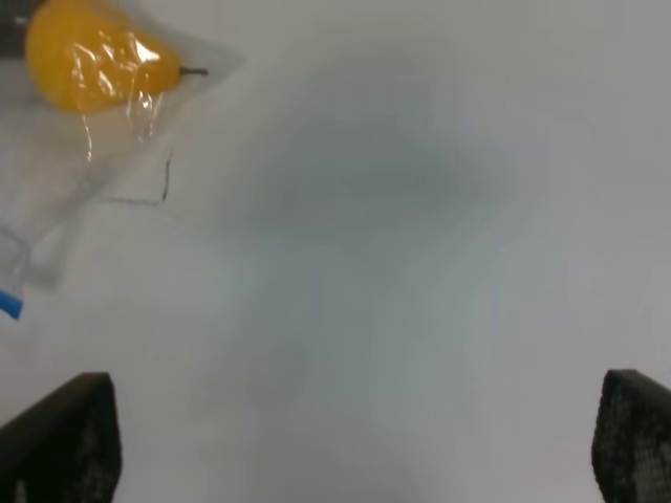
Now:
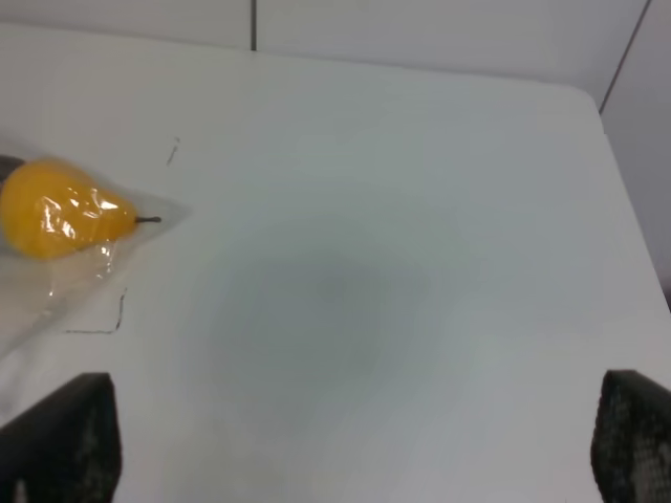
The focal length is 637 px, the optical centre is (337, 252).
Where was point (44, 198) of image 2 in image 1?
[75, 45]
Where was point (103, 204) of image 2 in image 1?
[142, 54]
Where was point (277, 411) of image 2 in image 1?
[334, 305]
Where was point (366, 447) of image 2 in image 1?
[429, 351]
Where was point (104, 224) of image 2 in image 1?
[144, 77]
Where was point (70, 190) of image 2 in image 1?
[103, 34]
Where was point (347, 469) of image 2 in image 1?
[407, 374]
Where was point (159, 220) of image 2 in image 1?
[207, 72]
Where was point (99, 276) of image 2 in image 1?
[140, 138]
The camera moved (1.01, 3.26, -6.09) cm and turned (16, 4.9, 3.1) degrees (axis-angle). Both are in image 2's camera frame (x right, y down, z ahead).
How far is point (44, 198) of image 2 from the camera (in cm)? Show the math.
In image 1: (75, 45)
Lens distortion: small
Without the rotation = (75, 45) rotated by (-16, -4.9, -3.1) degrees = (17, 241)
Shift in y = 241 - 198 = 43 px
Pixels from centre = 241 - 252 = -11 px
Depth = (focal length × move down - pixels from centre × move ahead) / shift = (637 × 3.26 - (-11) × (-6.09)) / 43 = (2076.62 - 66.99) / 43 = 2009.63 / 43 = 46.7 cm
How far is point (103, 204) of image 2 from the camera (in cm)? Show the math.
In image 1: (142, 54)
Lens distortion: small
Without the rotation = (142, 54) rotated by (-16, -4.9, -3.1) degrees = (85, 247)
Shift in y = 247 - 204 = 43 px
Pixels from centre = 247 - 252 = -5 px
Depth = (focal length × move down - pixels from centre × move ahead) / shift = (637 × 3.26 - (-5) × (-6.09)) / 43 = (2076.62 - 30.45) / 43 = 2046.17 / 43 = 47.6 cm
